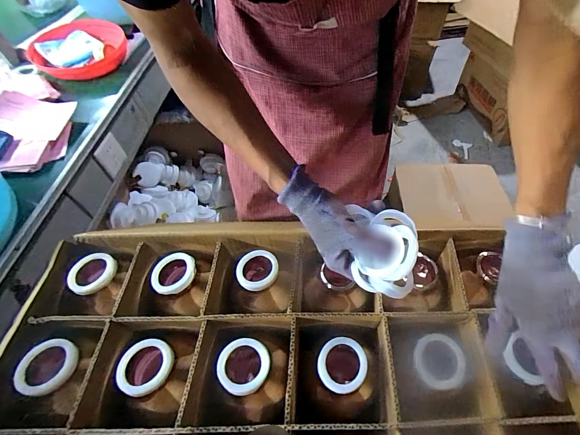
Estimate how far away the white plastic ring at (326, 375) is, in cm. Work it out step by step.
Endpoints: (342, 336), (342, 395)
Actual size ≈ 6.9 cm
Size in the image = 395 − 336 = 59 px
Focal length ≈ 310 px
Depth = focal length × actual size ÷ size in the image = 310 × 6.9 ÷ 59 = 36.3 cm
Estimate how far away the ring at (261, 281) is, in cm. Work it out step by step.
Endpoints: (235, 270), (279, 270)
Actual size ≈ 6.2 cm
Size in the image = 279 − 235 = 44 px
Depth = focal length × actual size ÷ size in the image = 310 × 6.2 ÷ 44 = 43.7 cm
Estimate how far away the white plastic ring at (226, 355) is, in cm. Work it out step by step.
Endpoints: (243, 337), (243, 396)
Actual size ≈ 6.8 cm
Size in the image = 396 − 337 = 59 px
Depth = focal length × actual size ÷ size in the image = 310 × 6.8 ÷ 59 = 35.7 cm
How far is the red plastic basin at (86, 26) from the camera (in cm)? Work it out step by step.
Endpoints: (32, 63), (123, 30)
Actual size ≈ 26.8 cm
Size in the image = √((123 − 32)² + (63 − 30)²) = 97 px
Depth = focal length × actual size ÷ size in the image = 310 × 26.8 ÷ 97 = 85.6 cm
